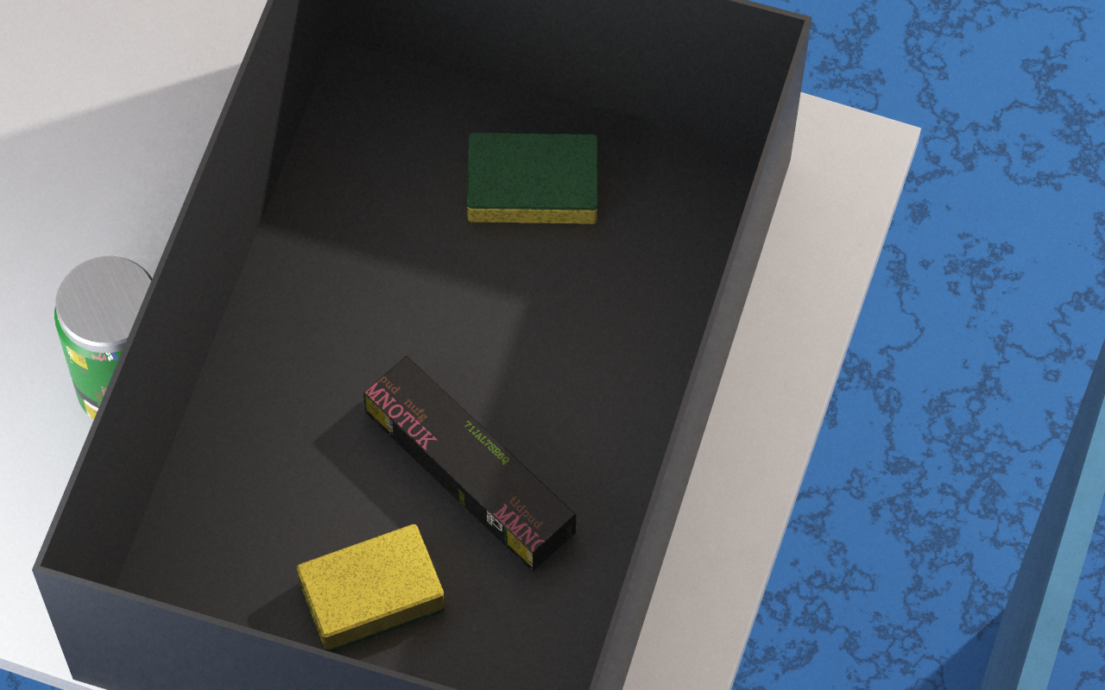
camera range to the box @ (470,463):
8 ft
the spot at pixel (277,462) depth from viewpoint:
8 ft
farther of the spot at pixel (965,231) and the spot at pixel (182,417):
the spot at pixel (965,231)
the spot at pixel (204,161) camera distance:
8 ft
